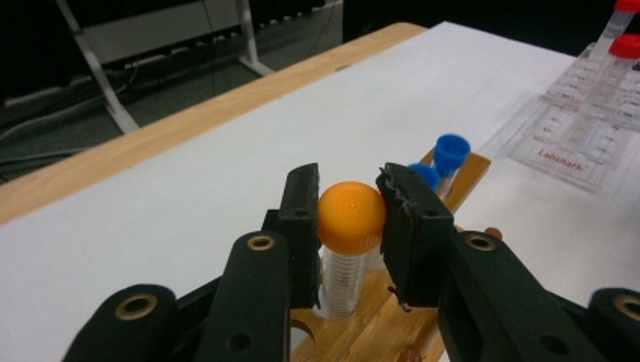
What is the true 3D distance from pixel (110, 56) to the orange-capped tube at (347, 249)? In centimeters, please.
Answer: 175 cm
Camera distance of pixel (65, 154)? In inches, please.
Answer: 52 in
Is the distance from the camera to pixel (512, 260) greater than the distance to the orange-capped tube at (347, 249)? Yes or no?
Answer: no
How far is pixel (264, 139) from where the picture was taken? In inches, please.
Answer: 15 in
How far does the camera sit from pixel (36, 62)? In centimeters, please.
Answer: 159 cm
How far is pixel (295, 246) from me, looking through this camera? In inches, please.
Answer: 3 in
